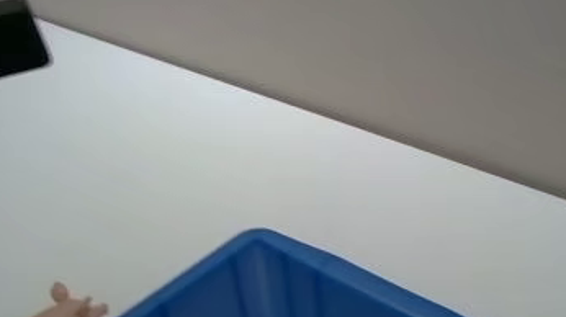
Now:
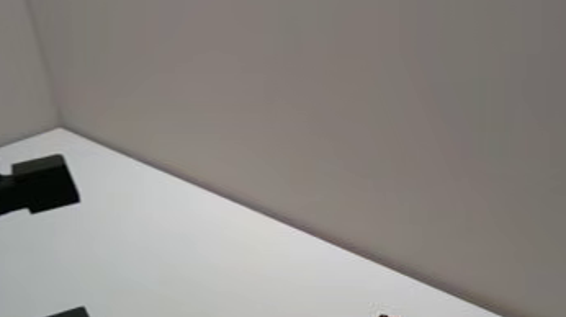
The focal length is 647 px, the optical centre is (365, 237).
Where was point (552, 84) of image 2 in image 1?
out of view
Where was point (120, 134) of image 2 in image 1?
[64, 8]
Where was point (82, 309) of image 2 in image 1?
[22, 3]
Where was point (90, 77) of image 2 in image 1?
out of view
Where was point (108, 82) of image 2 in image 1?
out of view
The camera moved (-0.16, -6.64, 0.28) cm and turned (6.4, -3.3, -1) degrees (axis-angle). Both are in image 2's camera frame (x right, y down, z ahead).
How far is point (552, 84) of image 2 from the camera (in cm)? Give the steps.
Match in image 1: out of view, so can't triangulate
Depth: about 43.0 cm
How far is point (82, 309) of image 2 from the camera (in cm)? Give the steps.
Match in image 1: (22, 3)
Lens distortion: small
With the camera's turn undone = (22, 3) rotated by (-6.4, 3.3, 1) degrees = (82, 82)
Parallax in y = 82 - 309 = -227 px
Pixels from centre = 82 - 237 = -155 px
Depth = (focal length * move down - pixels from centre * move ahead) / parallax = (647 * (-6.64) - (-155) * 0.28) / (-227) = (-4296.08 - (-43.4)) / (-227) = -4252.68 / (-227) = 18.7 cm
